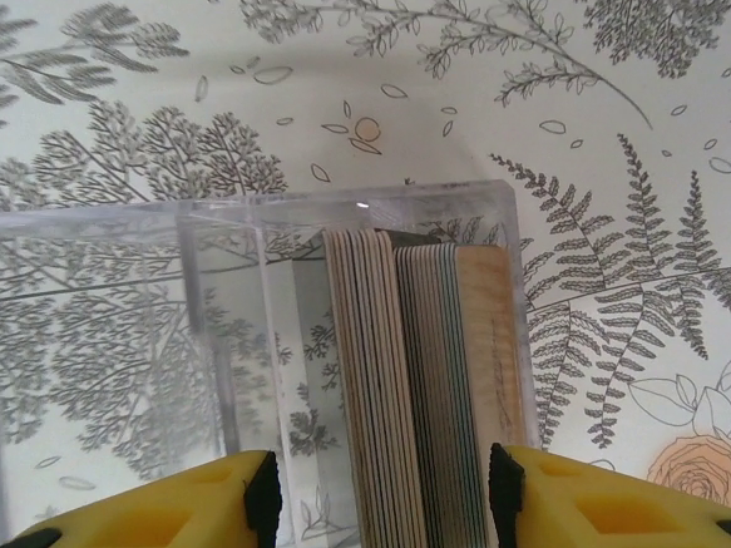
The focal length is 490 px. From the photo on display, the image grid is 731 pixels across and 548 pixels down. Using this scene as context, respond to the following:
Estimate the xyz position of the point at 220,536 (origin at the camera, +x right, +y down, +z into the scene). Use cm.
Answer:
(-1.9, 3.4, 6.2)

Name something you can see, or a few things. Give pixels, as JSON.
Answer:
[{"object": "credit cards", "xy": [414, 398]}, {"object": "clear plastic box", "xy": [226, 235]}]

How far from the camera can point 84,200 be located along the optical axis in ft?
0.463

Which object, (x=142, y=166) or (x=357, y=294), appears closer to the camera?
(x=357, y=294)

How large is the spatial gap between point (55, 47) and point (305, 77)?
70mm

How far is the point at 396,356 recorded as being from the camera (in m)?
0.109

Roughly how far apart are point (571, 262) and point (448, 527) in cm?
8.9

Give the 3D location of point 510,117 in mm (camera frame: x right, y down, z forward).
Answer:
(46, -49, 152)

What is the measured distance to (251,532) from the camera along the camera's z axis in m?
0.075

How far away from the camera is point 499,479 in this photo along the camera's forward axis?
0.085m

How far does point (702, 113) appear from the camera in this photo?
15.8 cm

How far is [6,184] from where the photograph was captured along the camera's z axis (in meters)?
0.139

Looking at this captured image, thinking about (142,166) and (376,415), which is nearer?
(376,415)

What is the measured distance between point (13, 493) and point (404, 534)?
113 millimetres

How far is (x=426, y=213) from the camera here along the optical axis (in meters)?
0.149

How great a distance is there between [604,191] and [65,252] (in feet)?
0.538

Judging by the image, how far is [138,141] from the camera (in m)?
0.143

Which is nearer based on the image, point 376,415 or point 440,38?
point 376,415
